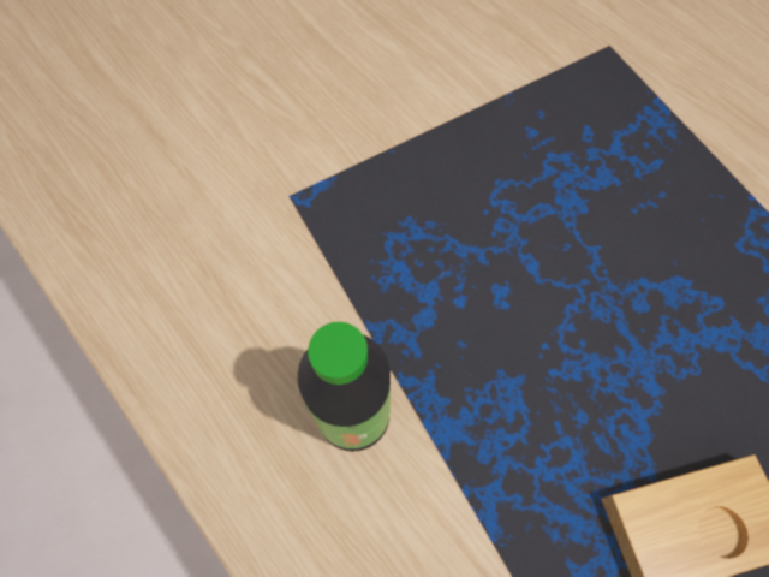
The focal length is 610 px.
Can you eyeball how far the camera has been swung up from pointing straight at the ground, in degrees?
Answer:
24 deg.
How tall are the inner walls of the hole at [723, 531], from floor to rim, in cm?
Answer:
0.8 centimetres.
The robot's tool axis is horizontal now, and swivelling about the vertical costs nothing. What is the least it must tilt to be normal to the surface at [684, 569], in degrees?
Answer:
90 deg.
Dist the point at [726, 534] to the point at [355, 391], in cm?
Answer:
27.5 centimetres.
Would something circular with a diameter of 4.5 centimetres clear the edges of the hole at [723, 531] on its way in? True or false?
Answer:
False.
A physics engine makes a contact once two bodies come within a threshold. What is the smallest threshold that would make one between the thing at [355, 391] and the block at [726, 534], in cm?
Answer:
15.7 centimetres.
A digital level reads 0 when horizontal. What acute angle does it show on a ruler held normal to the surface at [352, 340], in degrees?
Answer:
90 deg.
